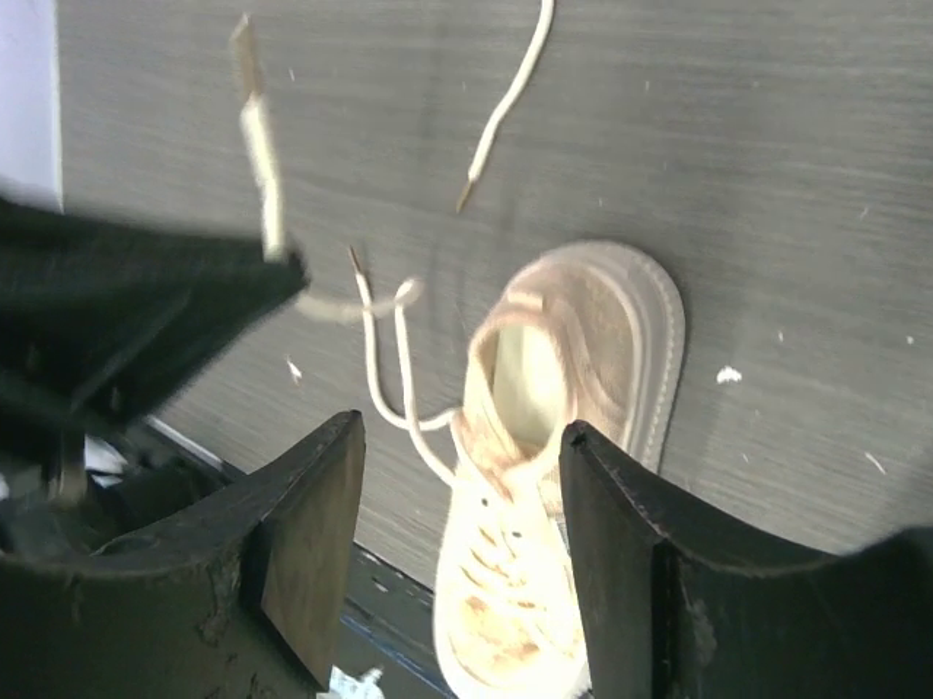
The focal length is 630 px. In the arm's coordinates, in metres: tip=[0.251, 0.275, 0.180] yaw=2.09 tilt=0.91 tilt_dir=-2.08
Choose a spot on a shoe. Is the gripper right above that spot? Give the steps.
Shoe: pixel (576, 353)
Spot straight below the gripper: (626, 369)
Gap right in the picture ≈ -0.011 m
Gap up in the picture ≈ 0.009 m
Picture right, in the arm's axes = (cos(yaw), sin(yaw)) = (cos(2.09), sin(2.09)) = (-0.496, 0.868)
Picture up, in the arm's axes = (-sin(yaw), cos(yaw)) = (-0.868, -0.496)
Move = gap right * picture right + gap up * picture up = -0.011 * (-0.496, 0.868) + 0.009 * (-0.868, -0.496) = (-0.002, -0.014) m
Target = tip + move = (0.251, 0.275) + (-0.002, -0.014) = (0.249, 0.261) m
Distance to move = sqrt((-0.002)^2 + (-0.014)^2) = 0.014 m
Lined up (within 0.02 m)? 0.014 < 0.02, so yes
